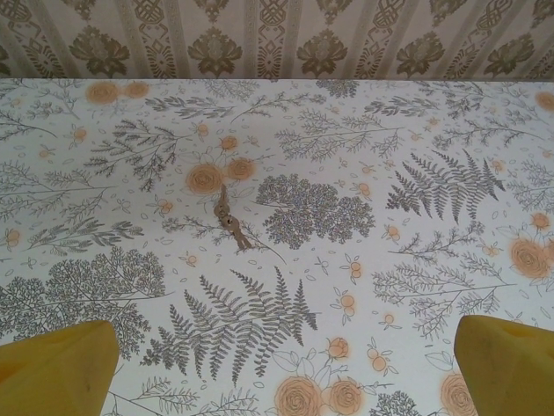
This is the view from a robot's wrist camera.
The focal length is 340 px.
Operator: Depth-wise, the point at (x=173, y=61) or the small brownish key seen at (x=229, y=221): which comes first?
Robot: The small brownish key seen at (x=229, y=221) is nearer the lens.
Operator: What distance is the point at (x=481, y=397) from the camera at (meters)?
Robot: 0.083 meters or so.
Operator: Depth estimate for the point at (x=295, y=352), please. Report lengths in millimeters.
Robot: Roughly 307 millimeters from the viewpoint.
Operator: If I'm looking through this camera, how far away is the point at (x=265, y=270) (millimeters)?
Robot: It's about 339 millimeters away.
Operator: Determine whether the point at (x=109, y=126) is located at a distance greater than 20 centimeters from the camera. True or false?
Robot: true
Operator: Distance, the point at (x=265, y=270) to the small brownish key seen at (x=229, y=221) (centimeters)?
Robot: Best guess: 6.5 centimeters.
